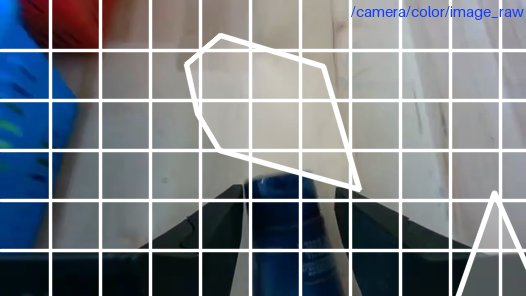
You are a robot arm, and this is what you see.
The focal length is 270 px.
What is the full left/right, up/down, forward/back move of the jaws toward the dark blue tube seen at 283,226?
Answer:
0.4 cm left, then 0.3 cm down, then 1.6 cm back
